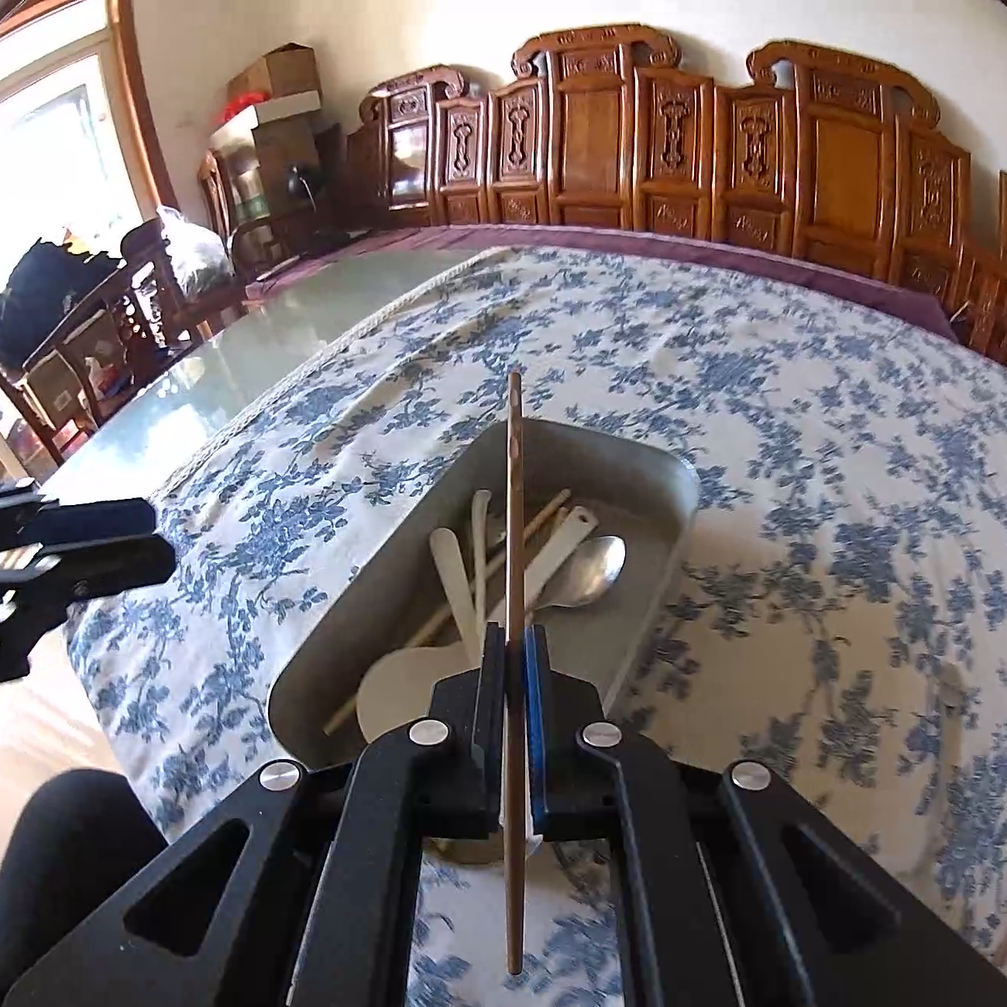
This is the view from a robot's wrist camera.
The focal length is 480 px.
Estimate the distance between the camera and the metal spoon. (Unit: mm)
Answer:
233 mm
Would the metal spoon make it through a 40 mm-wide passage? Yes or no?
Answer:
Yes
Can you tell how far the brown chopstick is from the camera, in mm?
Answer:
166 mm
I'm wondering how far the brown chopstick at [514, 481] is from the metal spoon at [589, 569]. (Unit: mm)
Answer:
85 mm
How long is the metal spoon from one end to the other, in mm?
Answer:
45 mm
